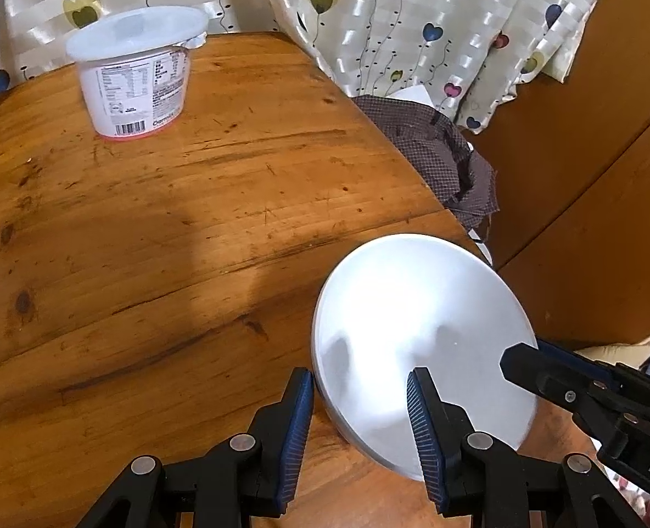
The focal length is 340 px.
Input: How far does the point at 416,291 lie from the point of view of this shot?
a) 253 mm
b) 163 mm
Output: b)
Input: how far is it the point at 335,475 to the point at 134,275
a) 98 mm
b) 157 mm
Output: b)
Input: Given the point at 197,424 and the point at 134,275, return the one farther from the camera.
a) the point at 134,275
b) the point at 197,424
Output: a)
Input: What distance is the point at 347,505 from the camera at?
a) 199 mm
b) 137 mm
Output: b)
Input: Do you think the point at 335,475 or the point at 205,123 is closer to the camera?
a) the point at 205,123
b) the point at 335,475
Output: b)
